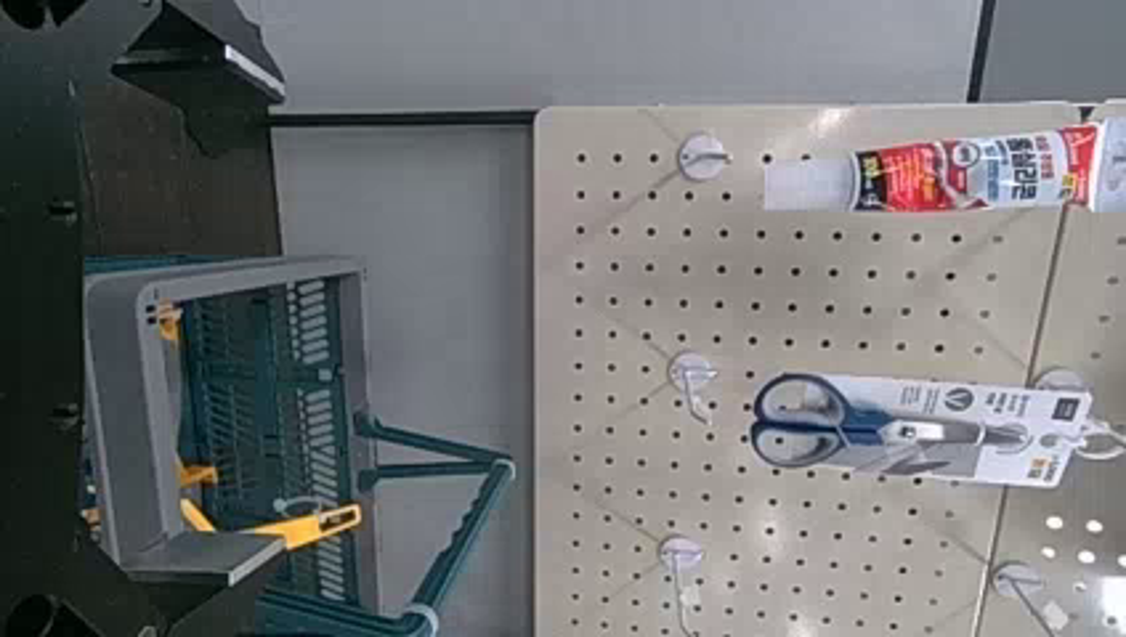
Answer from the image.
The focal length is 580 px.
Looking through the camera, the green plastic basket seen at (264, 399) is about 44 cm away.
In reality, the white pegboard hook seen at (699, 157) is 3 cm wide.
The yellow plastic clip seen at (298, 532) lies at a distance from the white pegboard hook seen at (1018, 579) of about 59 cm.
